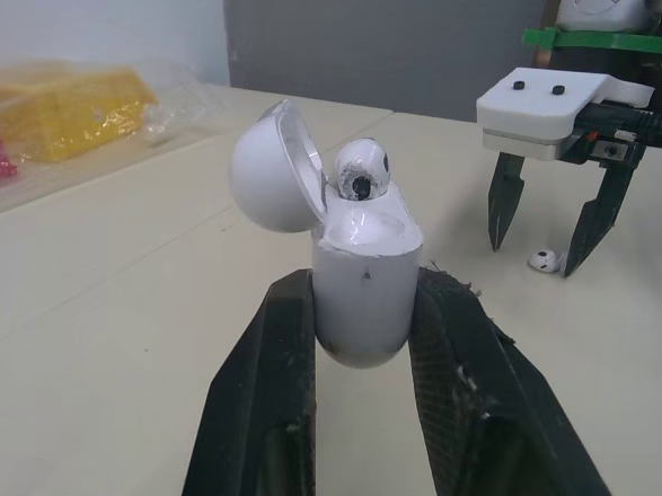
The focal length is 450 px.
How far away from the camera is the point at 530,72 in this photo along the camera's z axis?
0.724ft

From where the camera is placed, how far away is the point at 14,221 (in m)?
0.351

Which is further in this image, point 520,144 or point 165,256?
point 165,256

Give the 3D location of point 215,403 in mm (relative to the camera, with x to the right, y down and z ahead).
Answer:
(-17, 22, 63)

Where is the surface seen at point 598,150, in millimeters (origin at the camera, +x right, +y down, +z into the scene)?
(131, -48, 215)

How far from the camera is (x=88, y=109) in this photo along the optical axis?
48.8 cm

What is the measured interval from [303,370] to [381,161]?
41mm

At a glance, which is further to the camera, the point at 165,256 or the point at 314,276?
the point at 165,256

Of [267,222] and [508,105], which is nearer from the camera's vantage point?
[267,222]

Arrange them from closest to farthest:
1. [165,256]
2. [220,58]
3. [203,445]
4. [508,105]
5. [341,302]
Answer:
[203,445] < [341,302] < [508,105] < [165,256] < [220,58]

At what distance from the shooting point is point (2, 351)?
22.4 cm

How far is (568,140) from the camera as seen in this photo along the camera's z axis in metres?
0.198

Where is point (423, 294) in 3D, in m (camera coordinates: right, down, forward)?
(0.017, 0.009, 0.082)

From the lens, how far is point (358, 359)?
0.279 feet

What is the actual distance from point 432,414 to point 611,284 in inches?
10.10

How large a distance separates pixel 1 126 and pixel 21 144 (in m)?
0.023

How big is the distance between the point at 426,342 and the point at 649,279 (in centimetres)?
27.6

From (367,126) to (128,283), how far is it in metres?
0.427

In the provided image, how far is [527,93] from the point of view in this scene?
0.205m

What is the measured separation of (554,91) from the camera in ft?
0.649

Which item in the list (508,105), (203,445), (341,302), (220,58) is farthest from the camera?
(220,58)

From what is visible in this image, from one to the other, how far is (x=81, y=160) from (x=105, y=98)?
0.091 meters

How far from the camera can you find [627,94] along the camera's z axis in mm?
208
